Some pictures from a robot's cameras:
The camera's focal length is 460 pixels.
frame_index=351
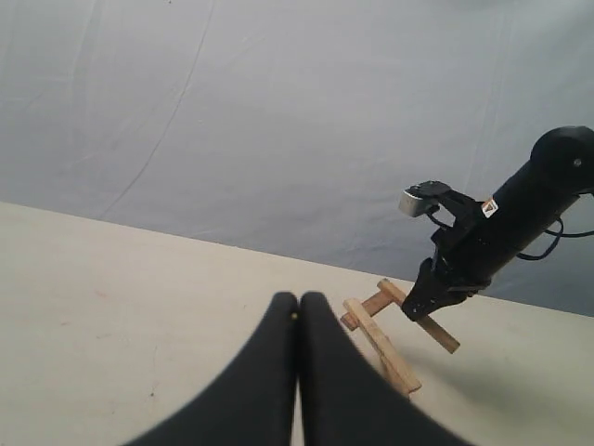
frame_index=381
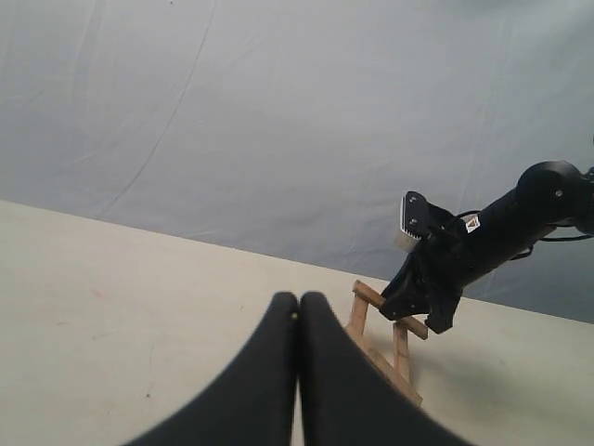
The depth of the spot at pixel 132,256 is 60 cm.
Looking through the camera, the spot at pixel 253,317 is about 56 cm away.
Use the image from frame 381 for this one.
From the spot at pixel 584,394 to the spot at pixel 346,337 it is 73 cm.
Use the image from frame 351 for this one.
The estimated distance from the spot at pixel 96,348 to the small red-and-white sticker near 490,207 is 39 cm.
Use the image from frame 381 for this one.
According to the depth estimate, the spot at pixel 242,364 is 8 cm from the camera.
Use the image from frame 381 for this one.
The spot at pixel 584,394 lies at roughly 65 cm from the camera.
